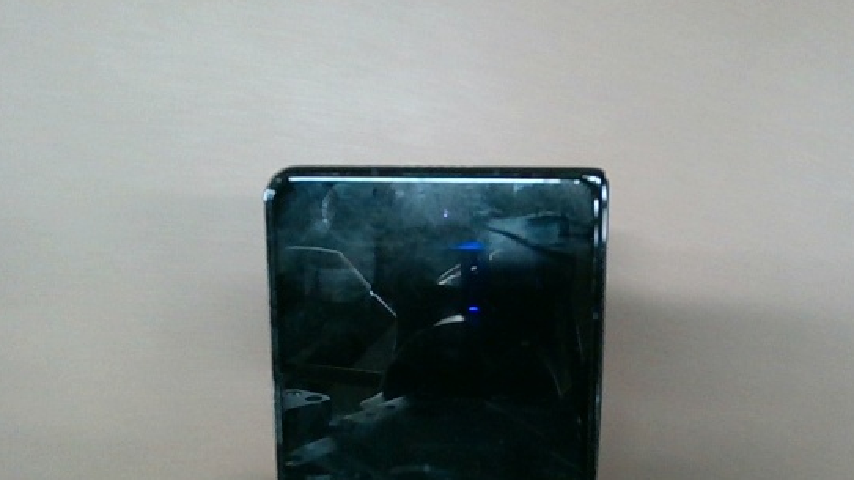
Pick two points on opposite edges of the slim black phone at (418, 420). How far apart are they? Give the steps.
True span ≈ 6.7 cm
Edge pixels: (277, 420), (598, 420)
Apparent span = 598 - 277 = 321 px
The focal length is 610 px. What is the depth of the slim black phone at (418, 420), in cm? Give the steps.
Depth = focal length · true span / apparent span = 610 · 6.7 / 321 = 12.7 cm
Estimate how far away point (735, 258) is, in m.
0.203
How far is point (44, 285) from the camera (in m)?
0.195
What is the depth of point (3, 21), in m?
0.183
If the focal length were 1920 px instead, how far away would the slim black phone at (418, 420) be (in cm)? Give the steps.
Depth = focal length · true span / apparent span = 1920 · 6.7 / 321 = 40.1 cm
